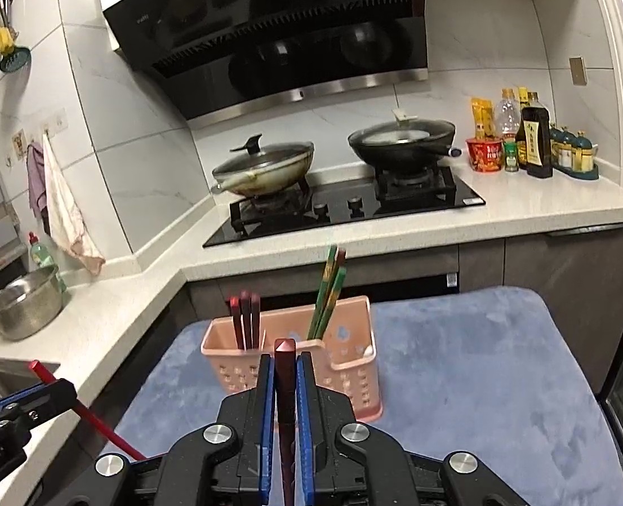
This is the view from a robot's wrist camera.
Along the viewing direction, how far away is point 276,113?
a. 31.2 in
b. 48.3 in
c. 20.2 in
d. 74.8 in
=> b
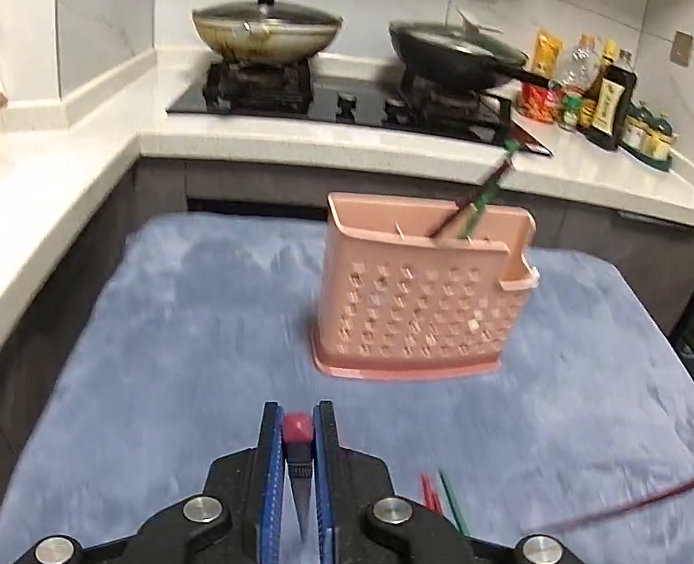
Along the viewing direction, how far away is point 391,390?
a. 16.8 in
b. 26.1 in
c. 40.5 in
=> a
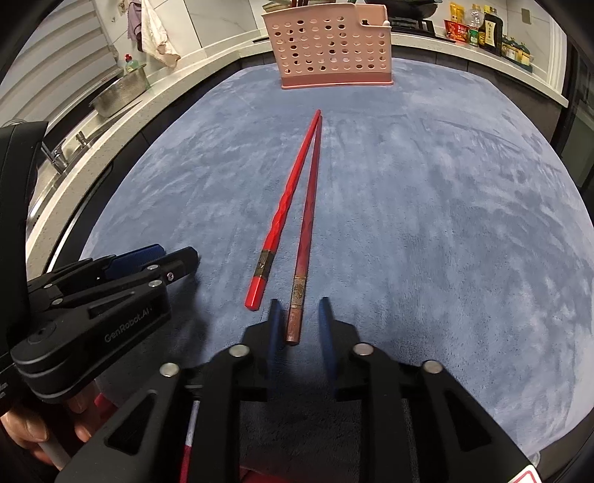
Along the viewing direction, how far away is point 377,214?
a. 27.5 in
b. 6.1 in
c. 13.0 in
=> b
